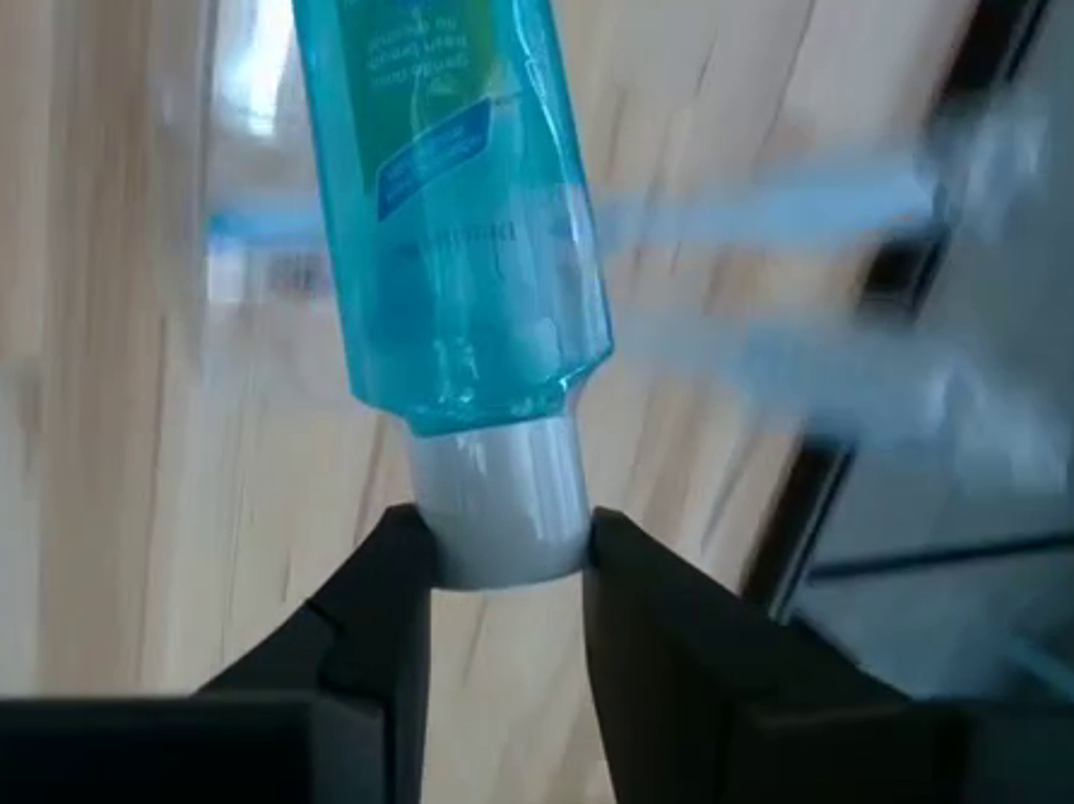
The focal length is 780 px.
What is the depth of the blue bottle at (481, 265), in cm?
9.6
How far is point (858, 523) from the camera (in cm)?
213.8
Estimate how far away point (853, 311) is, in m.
0.385
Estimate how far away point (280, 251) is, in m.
0.250
